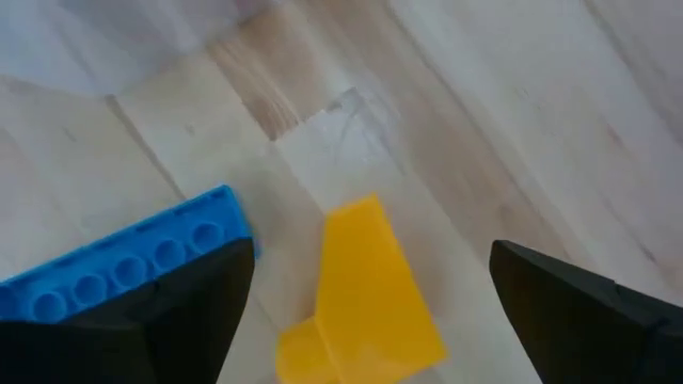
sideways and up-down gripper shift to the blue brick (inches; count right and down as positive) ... (-3.5, 0.5)
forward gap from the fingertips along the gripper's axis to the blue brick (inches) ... 0.8
